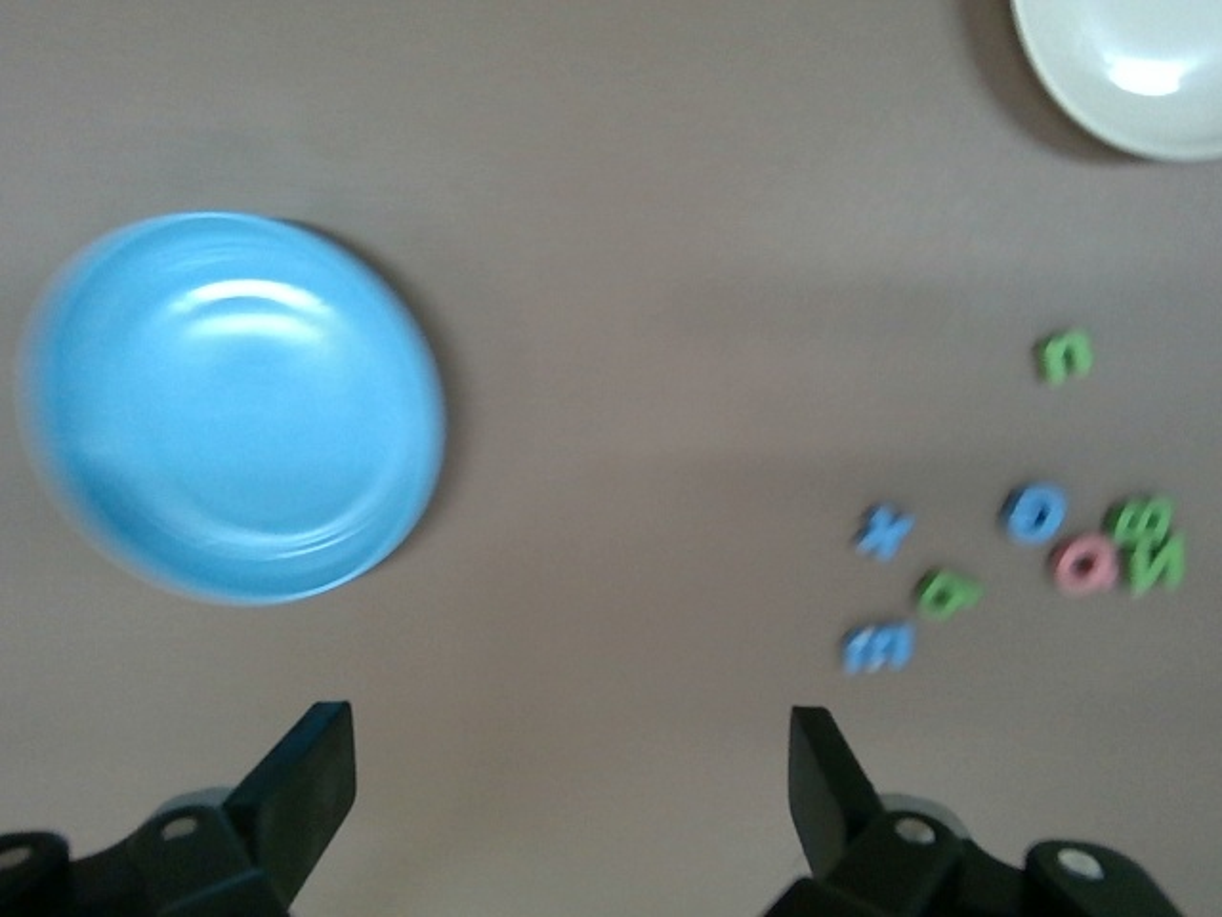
[request] Depth to the blue plate, please.
[reply] approx. 0.387 meters
[request] Measured side to side, is the blue plate larger than 0.09 meters? Answer yes or no.
[reply] yes
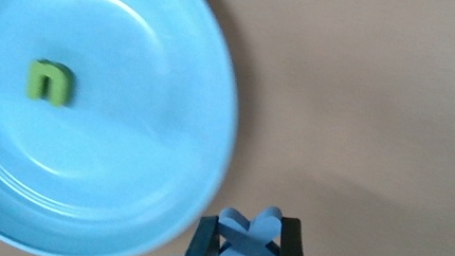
[request] Depth to the blue plate, please.
[reply] approx. 0.239 meters
[request] Measured side to side, is the small green letter larger than 0.06 meters? Answer yes or no.
[reply] no
